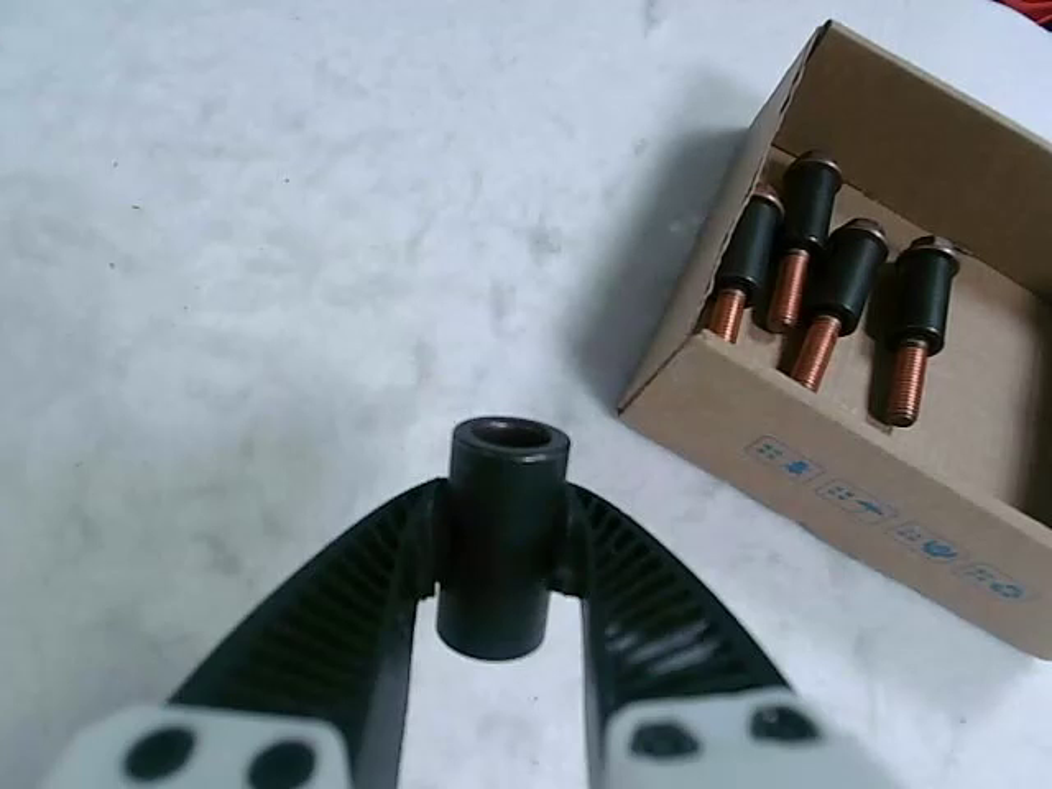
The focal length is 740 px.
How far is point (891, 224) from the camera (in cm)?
27.5
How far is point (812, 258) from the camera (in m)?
0.248
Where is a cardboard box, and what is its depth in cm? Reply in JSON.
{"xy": [822, 477], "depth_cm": 19.5}
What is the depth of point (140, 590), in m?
0.182
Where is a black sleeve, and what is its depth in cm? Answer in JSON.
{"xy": [502, 526], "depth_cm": 12.1}
